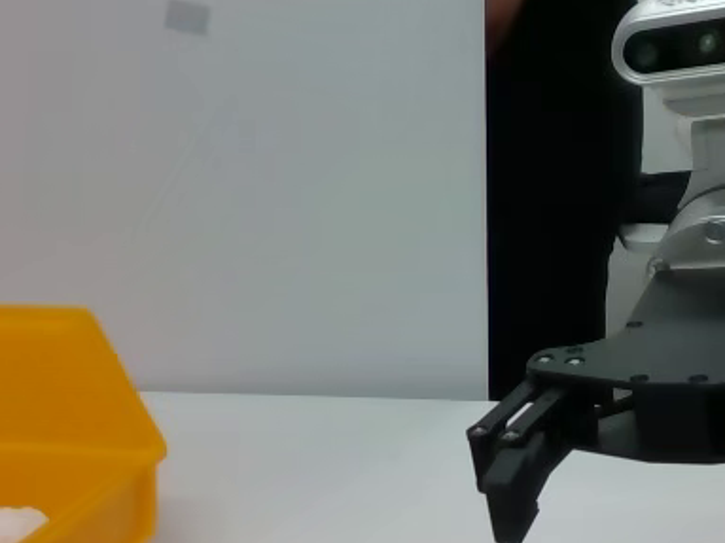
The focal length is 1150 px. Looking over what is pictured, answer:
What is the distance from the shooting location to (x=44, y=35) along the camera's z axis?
0.807 metres

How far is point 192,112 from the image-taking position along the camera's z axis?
804 mm

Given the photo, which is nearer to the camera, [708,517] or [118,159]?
[708,517]

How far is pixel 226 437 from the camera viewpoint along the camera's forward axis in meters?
0.721

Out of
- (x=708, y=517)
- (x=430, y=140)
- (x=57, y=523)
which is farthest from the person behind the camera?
(x=430, y=140)

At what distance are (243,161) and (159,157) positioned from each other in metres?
0.060

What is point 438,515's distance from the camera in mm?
593

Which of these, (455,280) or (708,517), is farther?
(455,280)

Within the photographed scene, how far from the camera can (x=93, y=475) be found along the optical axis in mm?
497

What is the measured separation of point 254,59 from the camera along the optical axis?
792 mm

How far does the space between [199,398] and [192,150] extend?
0.174m

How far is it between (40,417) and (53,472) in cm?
2.5

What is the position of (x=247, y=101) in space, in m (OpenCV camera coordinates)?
(-0.081, -0.119, 0.797)

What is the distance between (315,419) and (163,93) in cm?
25.2

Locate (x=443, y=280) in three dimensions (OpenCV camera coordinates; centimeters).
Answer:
(5.7, 0.7, 80.2)

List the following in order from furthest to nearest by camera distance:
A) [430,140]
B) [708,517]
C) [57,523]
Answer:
1. [430,140]
2. [708,517]
3. [57,523]

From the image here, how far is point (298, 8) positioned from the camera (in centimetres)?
78.2

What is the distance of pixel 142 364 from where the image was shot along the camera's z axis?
840 mm

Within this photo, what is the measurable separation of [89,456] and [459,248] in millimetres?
362

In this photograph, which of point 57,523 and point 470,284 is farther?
point 470,284

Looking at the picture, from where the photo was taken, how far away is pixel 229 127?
2.632 ft

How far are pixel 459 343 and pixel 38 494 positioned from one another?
14.60 inches

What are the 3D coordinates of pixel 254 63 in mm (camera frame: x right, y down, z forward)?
(-75, -145, 792)
